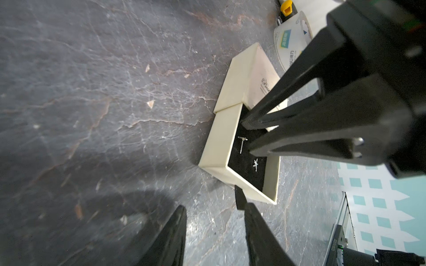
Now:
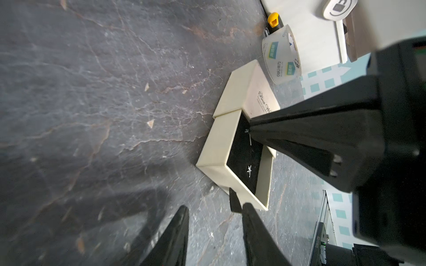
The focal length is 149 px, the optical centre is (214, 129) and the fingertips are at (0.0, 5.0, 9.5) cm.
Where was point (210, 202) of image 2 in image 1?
[212, 188]
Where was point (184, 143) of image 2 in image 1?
[185, 127]
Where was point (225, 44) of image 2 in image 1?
[232, 31]
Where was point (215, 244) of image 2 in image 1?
[216, 230]
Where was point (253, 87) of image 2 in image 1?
[255, 76]
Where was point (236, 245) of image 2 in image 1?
[239, 234]
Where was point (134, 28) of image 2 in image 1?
[136, 11]
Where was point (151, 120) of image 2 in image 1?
[151, 101]
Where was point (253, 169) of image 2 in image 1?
[260, 162]
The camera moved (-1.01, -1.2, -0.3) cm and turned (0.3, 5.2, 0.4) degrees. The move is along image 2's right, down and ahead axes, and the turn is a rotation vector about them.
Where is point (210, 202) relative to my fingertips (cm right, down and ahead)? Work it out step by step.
Same point in image 1: (212, 188)
Lens distortion: small
With the camera's turn undone = (212, 188) rotated by (-0.3, -5.2, -0.4) degrees = (199, 189)
Disparity in y = 189 - 202 = -13 px
Pixels from centre = 189 - 129 = 60 px
Depth = (focal length * move down - pixels from centre * move ahead) / disparity = (149 * (-1.2) - 60 * (-0.3)) / (-13) = (-178.8 - (-18)) / (-13) = -160.8 / (-13) = 12.4 cm
Right of the camera: about -0.3 cm
Down from the camera: about 5.7 cm
Offset = (right, down, depth) - fingertips = (-0.3, 5.7, 12.4) - (0.0, 5.0, 9.5) = (-0.3, 0.7, 2.9) cm
Between the fingers? no
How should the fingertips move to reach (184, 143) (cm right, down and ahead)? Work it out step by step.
Same point in image 1: (185, 127)
Lens distortion: small
With the camera's turn undone = (185, 127) rotated by (-0.3, -5.2, -0.4) degrees = (171, 128)
Disparity in y = 128 - 143 = -15 px
Pixels from centre = 128 - 129 = -1 px
Depth = (focal length * move down - pixels from centre * move ahead) / disparity = (149 * (-1.2) - (-1) * (-0.3)) / (-15) = (-178.8 - 0.3) / (-15) = -179.1 / (-15) = 11.9 cm
Right of the camera = (x - centre x) * depth / focal length = (184 - 214) * 11.9 / 149 = -2.4 cm
Down from the camera = (y - centre y) * depth / focal length = (143 - 129) * 11.9 / 149 = 1.1 cm
Offset = (right, down, depth) - fingertips = (-2.4, 1.1, 11.9) - (0.0, 5.0, 9.5) = (-2.4, -3.9, 2.4) cm
Between the fingers? no
